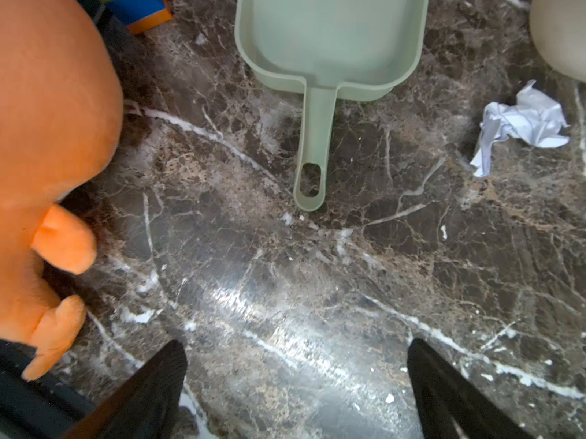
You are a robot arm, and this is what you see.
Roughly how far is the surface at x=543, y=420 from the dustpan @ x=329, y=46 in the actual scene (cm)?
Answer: Best guess: 30.2 cm.
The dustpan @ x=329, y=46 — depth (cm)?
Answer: Looks like 17.6 cm.
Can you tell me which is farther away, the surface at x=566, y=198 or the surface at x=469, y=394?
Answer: Looks like the surface at x=566, y=198.
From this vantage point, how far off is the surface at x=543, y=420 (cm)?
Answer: It's 18.6 cm away.
